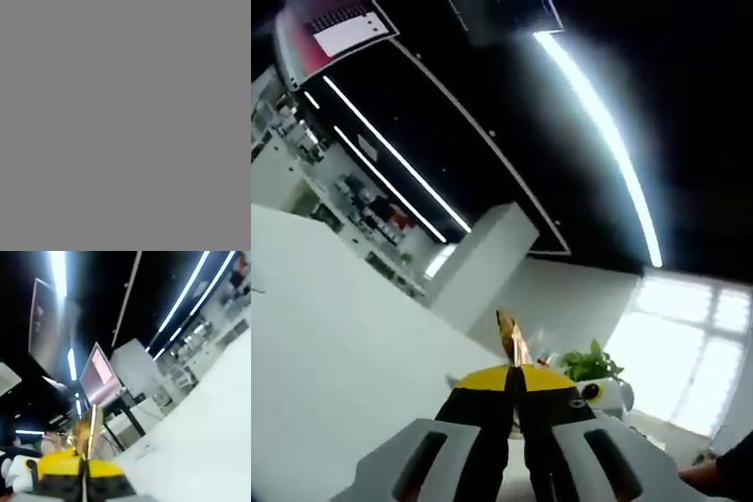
<question>Camera-to-pixel (125, 425) range? No need to be exact. Don't use digits.</question>
<answer>One hundred ninety-one centimetres.</answer>
<question>Camera-to-pixel (187, 296) range? No need to be exact. Don't use digits.</question>
<answer>Four hundred forty-nine centimetres.</answer>
<question>Camera-to-pixel (156, 463) range? No need to be exact. Don't use digits.</question>
<answer>Twenty-five centimetres.</answer>
<question>Camera-to-pixel (183, 416) range? No need to be exact. Don't use digits.</question>
<answer>Forty-two centimetres.</answer>
<question>Camera-to-pink screen @ (99, 375) range? No need to be exact. Don't use digits.</question>
<answer>Seventy-five centimetres.</answer>
